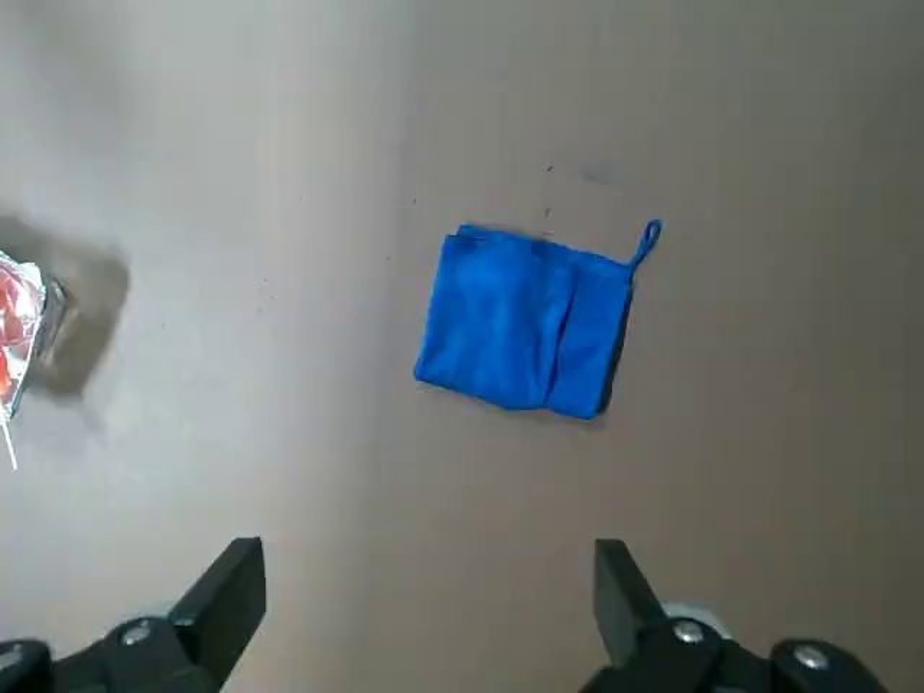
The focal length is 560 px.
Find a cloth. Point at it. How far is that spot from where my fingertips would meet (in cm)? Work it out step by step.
Where the fingertips would meet: at (433, 544), depth: about 15.6 cm
Cloth: at (527, 311), depth: about 49.1 cm
Ahead = object depth - fingertip depth = 49.1 - 15.6 = 33.5 cm
Right of the fingertips: about 6.4 cm
Down from the fingertips: about -8.8 cm
Straight-line distance = sqrt(ahead^2 + right^2 + down^2) = sqrt(33.5^2 + 6.4^2 + (-8.8)^2) = 35.2 cm
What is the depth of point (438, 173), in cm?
49.2
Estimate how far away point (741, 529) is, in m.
0.516
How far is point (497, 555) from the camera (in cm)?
53.1
